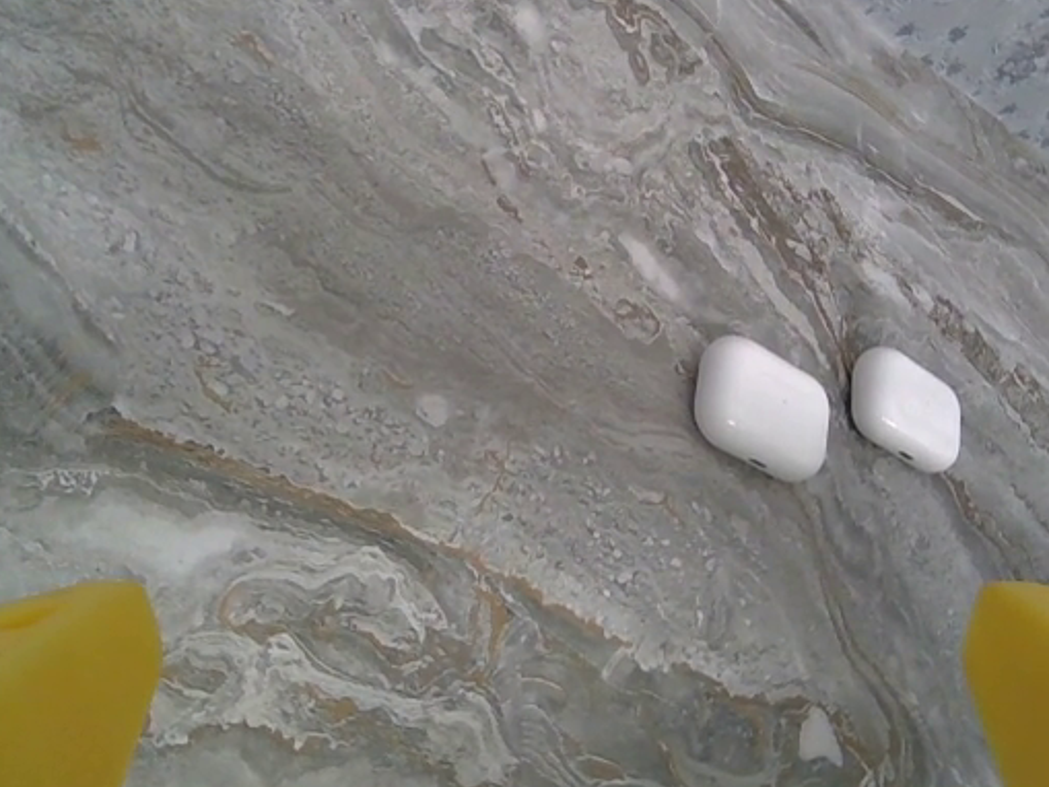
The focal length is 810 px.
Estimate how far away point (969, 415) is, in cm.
40.4
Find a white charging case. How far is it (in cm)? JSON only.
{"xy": [759, 411], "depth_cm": 29.0}
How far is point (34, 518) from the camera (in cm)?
17.9
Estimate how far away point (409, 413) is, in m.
0.24
